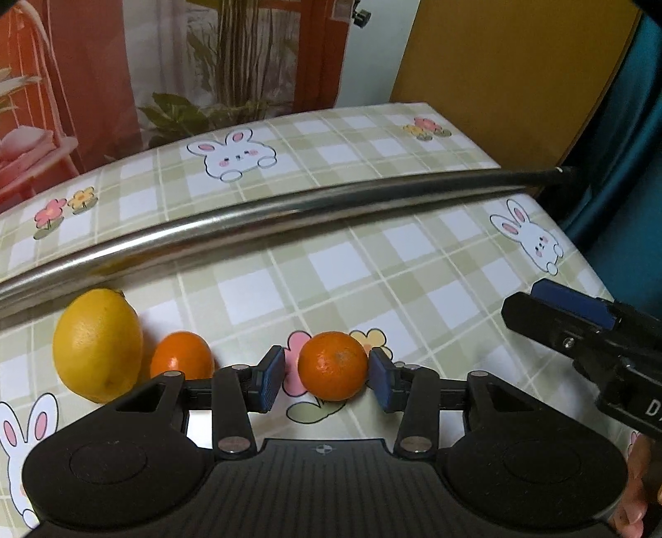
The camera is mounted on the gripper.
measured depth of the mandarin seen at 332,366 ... 14 cm
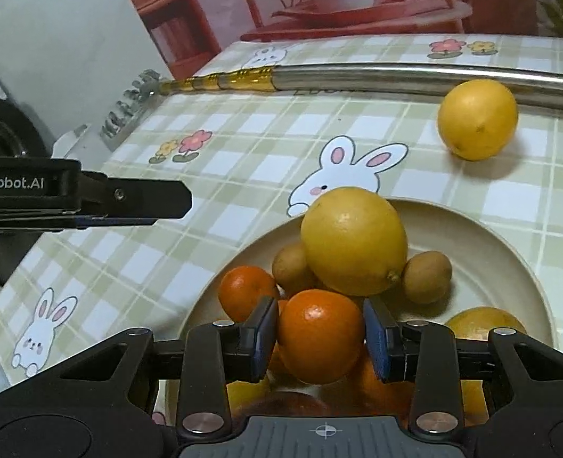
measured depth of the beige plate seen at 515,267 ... 17 cm
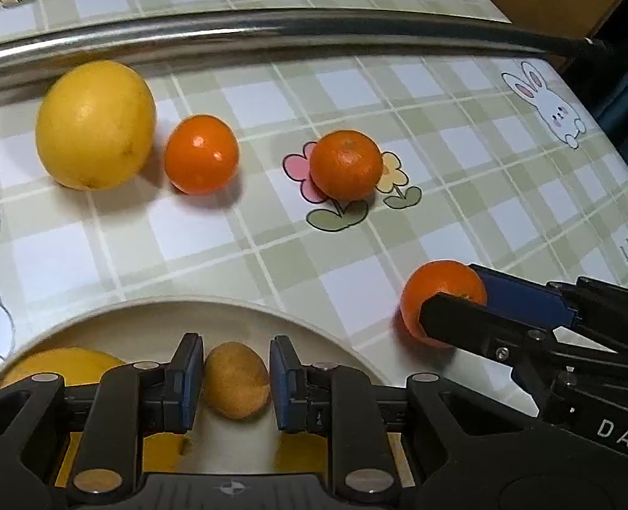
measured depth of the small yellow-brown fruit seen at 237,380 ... 15 cm
